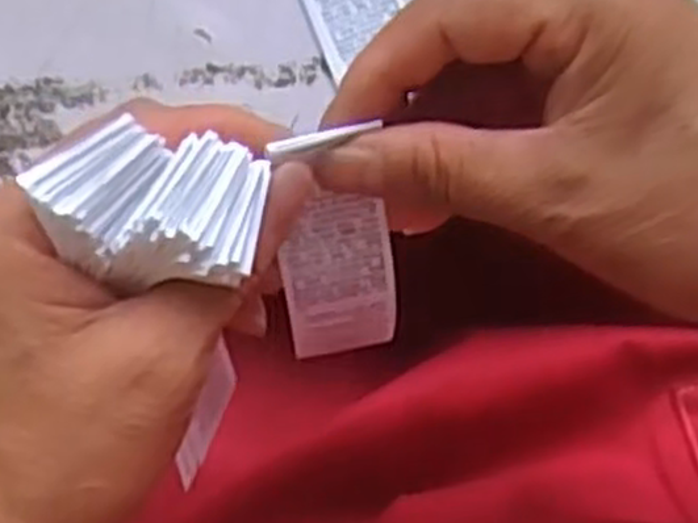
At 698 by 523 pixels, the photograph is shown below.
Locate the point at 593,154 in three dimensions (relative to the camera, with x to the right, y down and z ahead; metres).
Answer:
(0.056, -0.025, 0.236)

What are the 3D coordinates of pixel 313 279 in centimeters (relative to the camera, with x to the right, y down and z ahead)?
(-1.0, 0.5, 27.9)

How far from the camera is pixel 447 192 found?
0.250 m

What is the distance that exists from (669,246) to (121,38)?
19.3 centimetres

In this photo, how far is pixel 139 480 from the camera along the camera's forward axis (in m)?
0.237

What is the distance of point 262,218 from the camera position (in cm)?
24.5

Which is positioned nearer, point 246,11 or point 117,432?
point 117,432

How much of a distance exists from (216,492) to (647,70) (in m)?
0.198

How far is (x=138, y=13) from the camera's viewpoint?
33.8cm

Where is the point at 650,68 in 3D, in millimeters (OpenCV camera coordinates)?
(67, -43, 231)

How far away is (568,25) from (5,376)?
0.152 m

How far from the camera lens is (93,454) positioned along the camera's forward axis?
23.2 cm

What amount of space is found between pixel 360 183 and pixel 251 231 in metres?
0.033

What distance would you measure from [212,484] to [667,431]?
16.7 cm

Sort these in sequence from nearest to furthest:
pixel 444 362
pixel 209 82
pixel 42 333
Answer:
pixel 42 333, pixel 209 82, pixel 444 362

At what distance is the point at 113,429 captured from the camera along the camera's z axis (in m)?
0.232

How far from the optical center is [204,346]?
9.39 inches

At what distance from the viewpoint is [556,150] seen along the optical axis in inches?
9.44

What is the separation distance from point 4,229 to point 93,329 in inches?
1.20

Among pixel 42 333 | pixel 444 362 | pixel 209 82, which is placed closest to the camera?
pixel 42 333

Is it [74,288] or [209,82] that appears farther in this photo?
[209,82]

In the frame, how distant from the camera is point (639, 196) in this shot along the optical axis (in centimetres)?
23.4

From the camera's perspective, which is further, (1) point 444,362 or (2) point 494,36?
(1) point 444,362
